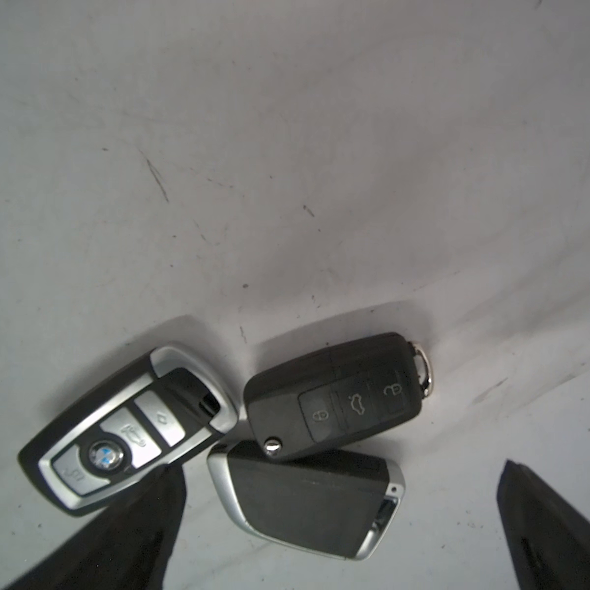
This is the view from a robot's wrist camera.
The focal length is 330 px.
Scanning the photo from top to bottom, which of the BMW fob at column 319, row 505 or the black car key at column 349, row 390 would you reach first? the black car key
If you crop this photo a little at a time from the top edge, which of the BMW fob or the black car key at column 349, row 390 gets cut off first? the black car key
